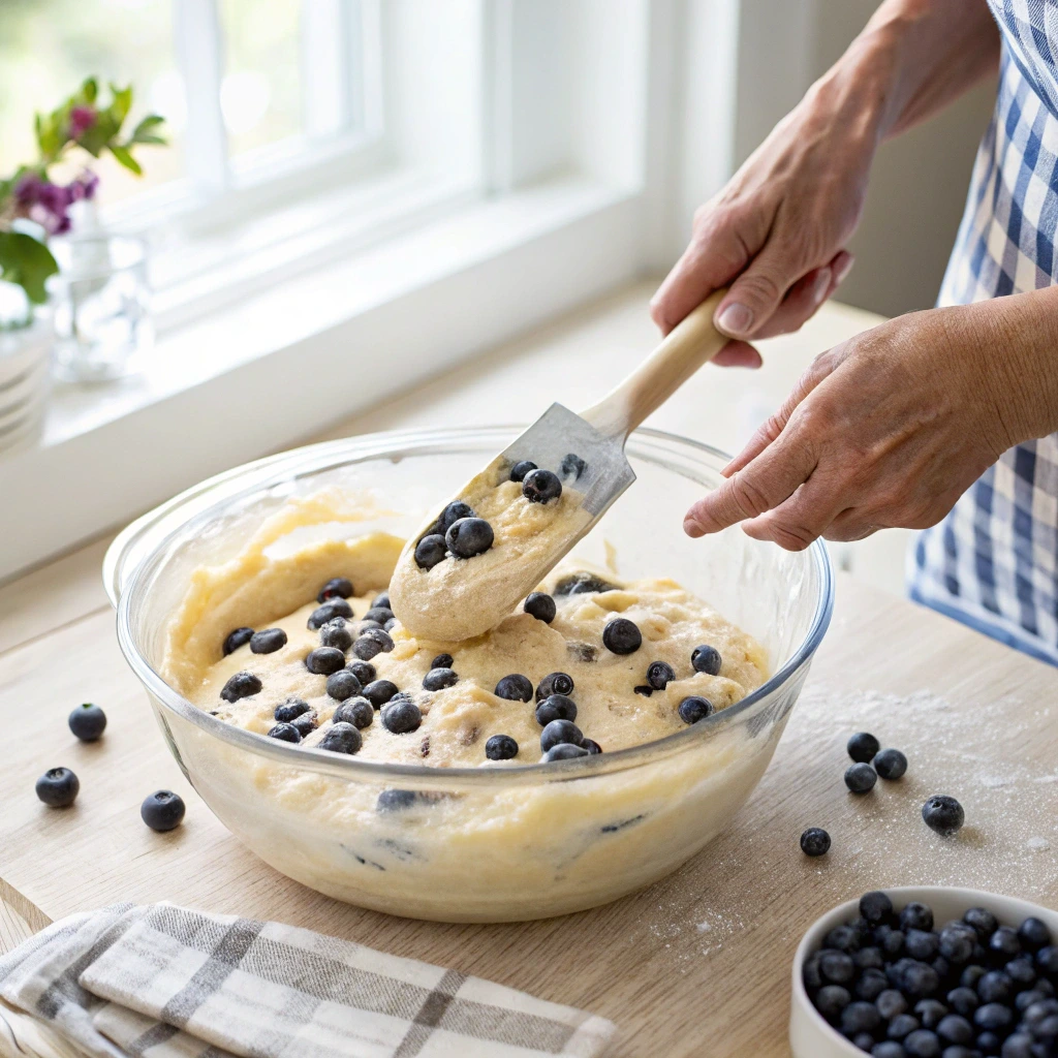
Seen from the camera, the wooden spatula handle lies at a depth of 36.0 inches.
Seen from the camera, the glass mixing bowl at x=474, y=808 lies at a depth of 30.2 inches.
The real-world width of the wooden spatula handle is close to 0.7 inches.
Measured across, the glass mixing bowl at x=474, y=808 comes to 9.8 inches.
